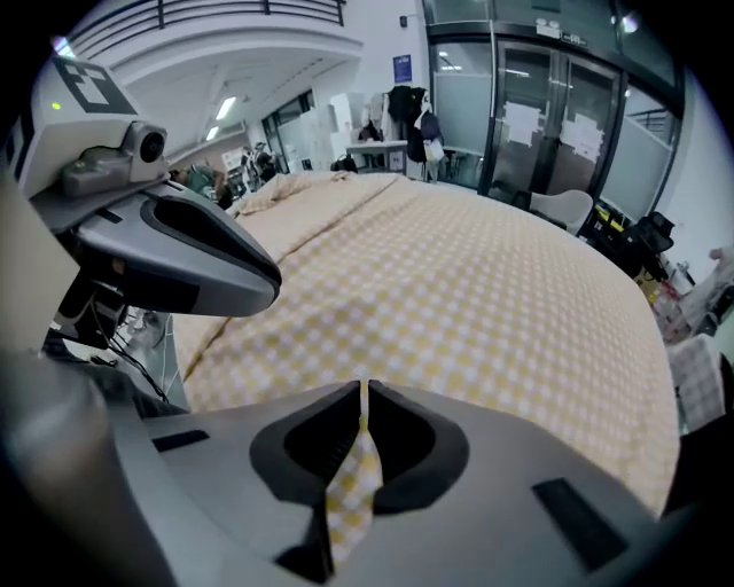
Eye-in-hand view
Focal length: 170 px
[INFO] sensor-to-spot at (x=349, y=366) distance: 14.2 centimeters.
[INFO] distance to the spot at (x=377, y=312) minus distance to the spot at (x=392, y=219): -12.2 centimeters.
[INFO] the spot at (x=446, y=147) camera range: 209.8 centimeters.
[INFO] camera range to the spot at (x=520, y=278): 18.9 centimeters.
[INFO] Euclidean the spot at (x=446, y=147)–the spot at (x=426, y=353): 338.7 centimeters.
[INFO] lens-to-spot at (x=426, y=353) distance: 14.3 centimeters.
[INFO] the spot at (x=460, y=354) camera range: 13.9 centimeters.
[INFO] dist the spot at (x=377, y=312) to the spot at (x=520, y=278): 20.2 centimeters.
